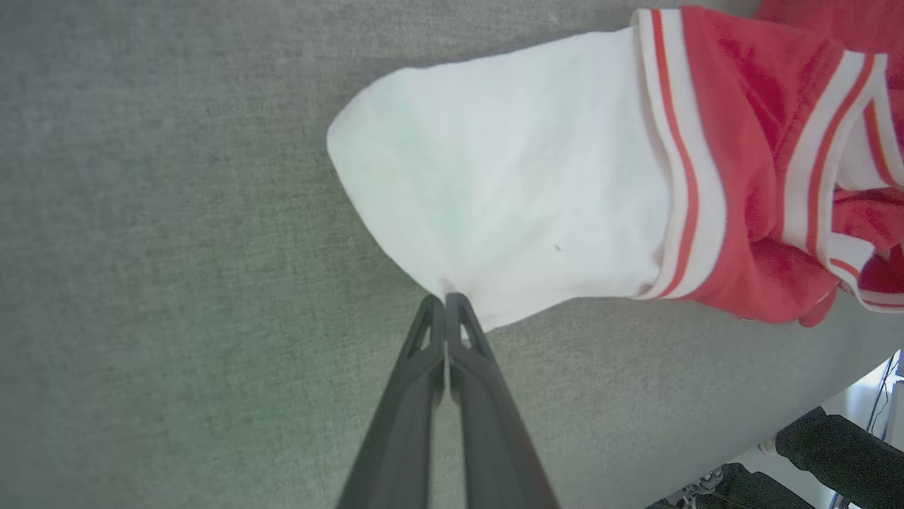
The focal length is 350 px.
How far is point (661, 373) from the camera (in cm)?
18.9
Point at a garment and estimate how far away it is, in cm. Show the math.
Pixel: (619, 163)
Edge pixels: (613, 33), (617, 296)
Apparent size = √((617 − 613)² + (296 − 33)²) = 263 px
True size ≈ 11.0 cm
Distance from the camera = focal length × true size / apparent size = 350 × 11.0 / 263 = 14.6 cm
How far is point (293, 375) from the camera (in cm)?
12.9
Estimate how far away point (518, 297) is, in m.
0.130
